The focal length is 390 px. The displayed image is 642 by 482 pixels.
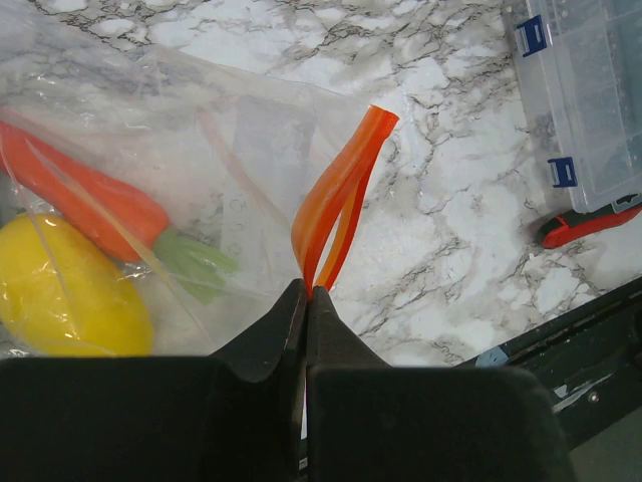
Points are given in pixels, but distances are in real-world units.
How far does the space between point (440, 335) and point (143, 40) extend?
0.332m

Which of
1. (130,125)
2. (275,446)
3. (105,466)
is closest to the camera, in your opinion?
(105,466)

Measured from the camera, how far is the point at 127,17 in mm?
259

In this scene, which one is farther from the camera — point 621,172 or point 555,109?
point 621,172

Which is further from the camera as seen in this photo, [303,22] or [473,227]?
[473,227]

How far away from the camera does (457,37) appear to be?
336 mm

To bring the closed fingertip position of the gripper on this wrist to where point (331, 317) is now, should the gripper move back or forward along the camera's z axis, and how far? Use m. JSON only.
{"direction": "back", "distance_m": 0.043}

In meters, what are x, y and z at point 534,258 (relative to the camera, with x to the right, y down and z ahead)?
(0.207, 0.013, 0.384)

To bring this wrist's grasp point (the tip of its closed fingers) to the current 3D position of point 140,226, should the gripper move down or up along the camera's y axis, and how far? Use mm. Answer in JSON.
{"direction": "up", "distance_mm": 31}

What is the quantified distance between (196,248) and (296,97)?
136 millimetres

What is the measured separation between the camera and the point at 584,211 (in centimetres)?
35.1

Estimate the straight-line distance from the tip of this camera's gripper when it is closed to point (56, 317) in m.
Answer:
0.164

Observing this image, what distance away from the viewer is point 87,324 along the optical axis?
0.740ft

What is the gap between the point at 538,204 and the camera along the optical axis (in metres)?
0.380

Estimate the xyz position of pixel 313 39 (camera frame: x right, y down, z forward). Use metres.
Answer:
(-0.008, -0.157, 0.298)

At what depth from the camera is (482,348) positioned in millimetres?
375

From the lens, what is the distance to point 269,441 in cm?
6.0

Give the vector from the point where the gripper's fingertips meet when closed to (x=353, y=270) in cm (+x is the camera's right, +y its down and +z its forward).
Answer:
(3.1, 0.2, 17.6)

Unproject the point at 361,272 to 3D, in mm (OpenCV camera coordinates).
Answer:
(32, 22, 328)

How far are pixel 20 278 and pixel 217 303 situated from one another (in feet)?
0.397

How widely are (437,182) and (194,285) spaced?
0.720 feet

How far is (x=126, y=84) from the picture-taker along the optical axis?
262 millimetres

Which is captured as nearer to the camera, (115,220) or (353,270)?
(115,220)

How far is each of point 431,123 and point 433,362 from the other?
21.3cm

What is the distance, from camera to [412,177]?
0.335 meters

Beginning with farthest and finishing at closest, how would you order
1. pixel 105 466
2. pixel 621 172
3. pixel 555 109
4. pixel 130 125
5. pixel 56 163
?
pixel 621 172
pixel 555 109
pixel 130 125
pixel 56 163
pixel 105 466

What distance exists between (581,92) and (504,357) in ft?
0.827
